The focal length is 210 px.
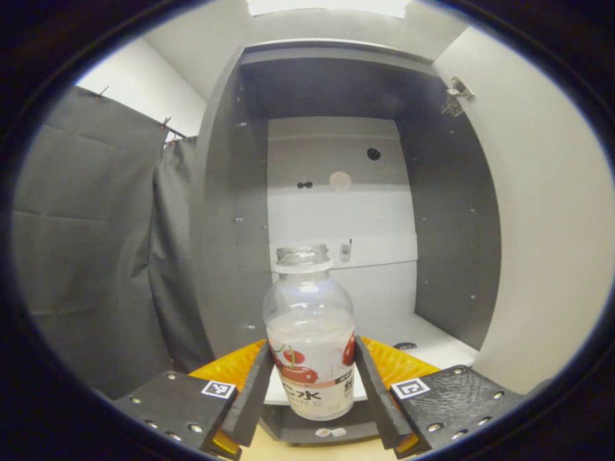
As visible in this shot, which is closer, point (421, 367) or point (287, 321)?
point (421, 367)

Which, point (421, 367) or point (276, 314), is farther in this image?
point (276, 314)

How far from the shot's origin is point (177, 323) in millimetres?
628

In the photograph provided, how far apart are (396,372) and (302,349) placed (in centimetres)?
5.9

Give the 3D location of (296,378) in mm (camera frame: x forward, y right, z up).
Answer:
(107, -9, -116)

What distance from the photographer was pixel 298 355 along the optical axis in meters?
0.10

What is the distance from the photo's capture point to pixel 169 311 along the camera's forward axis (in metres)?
0.63

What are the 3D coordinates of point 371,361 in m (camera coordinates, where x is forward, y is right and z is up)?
(0.097, 0.039, -0.091)

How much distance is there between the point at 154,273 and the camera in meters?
0.63

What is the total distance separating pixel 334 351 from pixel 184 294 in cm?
74.2

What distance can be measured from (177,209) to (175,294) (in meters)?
0.38

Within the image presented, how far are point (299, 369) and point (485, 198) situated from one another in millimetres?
288

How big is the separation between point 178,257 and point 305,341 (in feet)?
2.36

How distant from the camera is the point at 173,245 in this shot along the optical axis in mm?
648

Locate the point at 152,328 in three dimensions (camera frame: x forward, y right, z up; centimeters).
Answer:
(56.9, -64.9, -45.3)

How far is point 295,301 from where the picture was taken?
11.9cm

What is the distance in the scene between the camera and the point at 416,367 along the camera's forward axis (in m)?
0.08

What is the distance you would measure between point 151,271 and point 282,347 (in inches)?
31.98

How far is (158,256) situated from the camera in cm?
64.0

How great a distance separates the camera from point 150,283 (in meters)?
0.63
